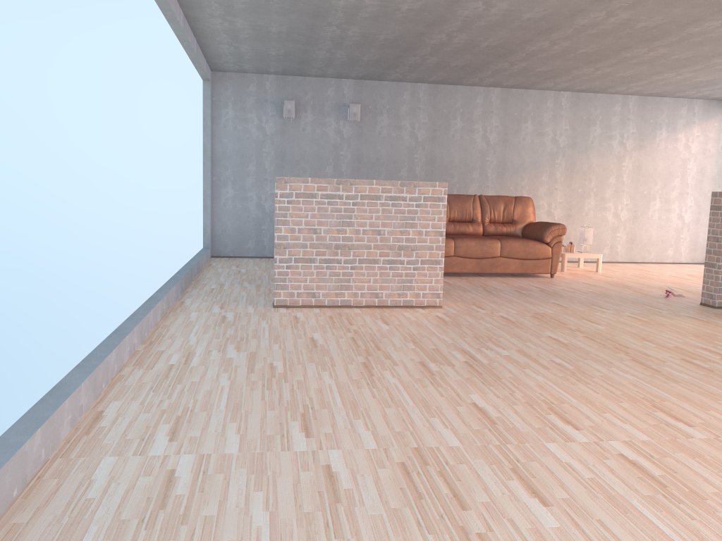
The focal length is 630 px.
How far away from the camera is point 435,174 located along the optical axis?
8857 millimetres

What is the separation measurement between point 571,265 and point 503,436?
273 inches

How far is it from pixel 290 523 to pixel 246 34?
5447 mm

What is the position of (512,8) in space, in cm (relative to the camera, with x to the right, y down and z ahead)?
(123, -213, 508)

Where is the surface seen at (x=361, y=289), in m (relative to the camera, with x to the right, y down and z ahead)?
(0.00, 0.16, 5.18)

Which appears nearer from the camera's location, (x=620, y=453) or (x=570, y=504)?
(x=570, y=504)

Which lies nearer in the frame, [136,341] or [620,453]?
[620,453]

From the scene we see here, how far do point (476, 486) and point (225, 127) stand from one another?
7146 millimetres

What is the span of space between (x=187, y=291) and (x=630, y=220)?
6.79m

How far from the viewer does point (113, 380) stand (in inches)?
122

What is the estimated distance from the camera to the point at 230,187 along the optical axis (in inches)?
333

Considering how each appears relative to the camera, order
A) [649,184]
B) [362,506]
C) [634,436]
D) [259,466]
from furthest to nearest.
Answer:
[649,184] > [634,436] > [259,466] > [362,506]

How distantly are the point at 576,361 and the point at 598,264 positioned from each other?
16.1 feet

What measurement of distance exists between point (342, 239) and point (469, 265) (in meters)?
2.62

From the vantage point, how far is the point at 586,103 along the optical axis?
29.7ft

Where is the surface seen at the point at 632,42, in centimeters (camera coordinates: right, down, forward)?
(262, -221, 605)

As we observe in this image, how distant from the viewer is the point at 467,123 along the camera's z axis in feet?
29.0

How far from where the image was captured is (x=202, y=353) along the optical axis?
11.9ft

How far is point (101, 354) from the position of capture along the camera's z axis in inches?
119

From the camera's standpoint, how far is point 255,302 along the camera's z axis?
529cm

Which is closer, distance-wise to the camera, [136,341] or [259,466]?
[259,466]

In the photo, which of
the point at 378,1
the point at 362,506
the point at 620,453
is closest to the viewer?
the point at 362,506

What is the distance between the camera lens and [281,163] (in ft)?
28.0
